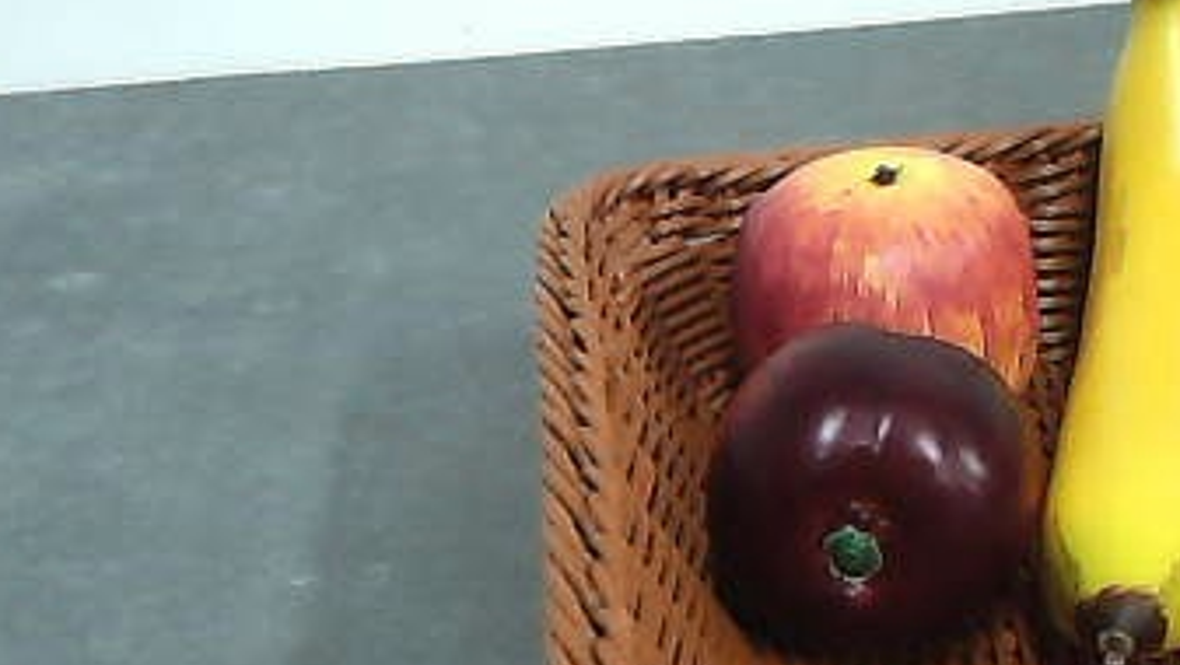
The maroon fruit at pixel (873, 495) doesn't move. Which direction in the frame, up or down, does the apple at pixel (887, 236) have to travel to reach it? Down.
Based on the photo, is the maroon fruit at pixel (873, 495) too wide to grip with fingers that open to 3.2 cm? Yes.
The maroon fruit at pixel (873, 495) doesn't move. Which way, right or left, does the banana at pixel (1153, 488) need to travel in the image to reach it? Left.
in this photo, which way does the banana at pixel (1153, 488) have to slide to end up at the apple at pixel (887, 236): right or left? Left.
